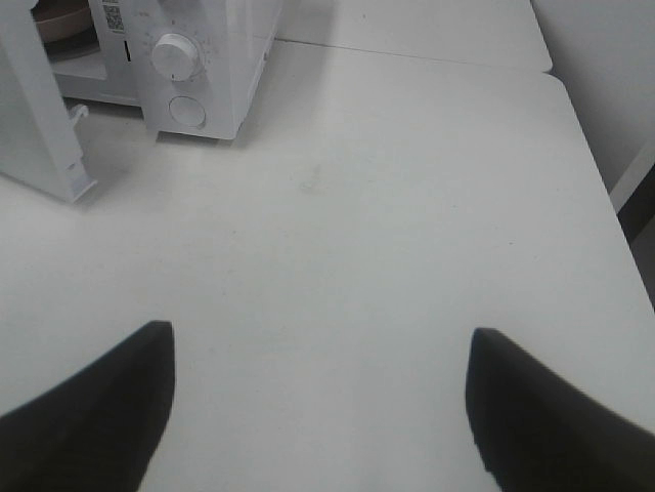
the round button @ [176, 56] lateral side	left
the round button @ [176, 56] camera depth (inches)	17.3
